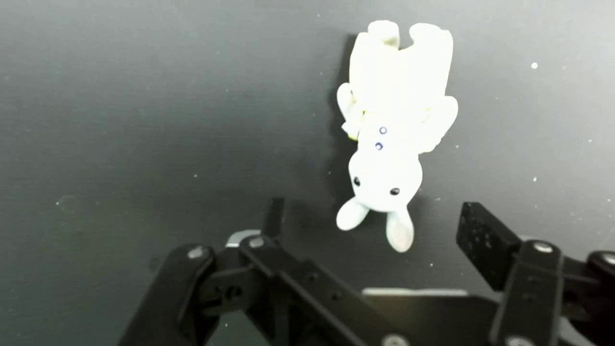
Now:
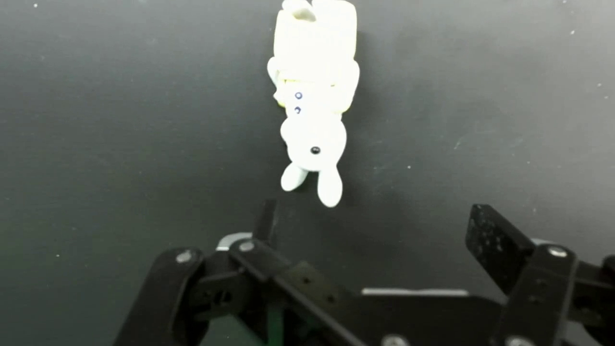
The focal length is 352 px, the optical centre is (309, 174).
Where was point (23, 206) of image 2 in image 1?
out of view
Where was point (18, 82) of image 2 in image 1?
out of view
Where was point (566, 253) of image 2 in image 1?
on the gripper
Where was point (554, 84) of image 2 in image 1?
[358, 249]
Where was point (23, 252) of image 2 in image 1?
out of view
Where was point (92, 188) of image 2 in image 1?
out of view
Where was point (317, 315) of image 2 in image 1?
on the gripper
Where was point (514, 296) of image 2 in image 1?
on the gripper
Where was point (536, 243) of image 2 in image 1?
on the gripper
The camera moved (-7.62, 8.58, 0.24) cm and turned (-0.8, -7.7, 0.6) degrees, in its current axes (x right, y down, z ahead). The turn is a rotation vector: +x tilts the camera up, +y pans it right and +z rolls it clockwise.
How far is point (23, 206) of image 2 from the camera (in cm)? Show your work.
Match in image 1: out of view, so can't triangulate
Depth by eye ≈ 21.5 cm
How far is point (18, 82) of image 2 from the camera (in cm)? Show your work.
Match in image 1: out of view, so can't triangulate
Depth by eye ≈ 19.1 cm
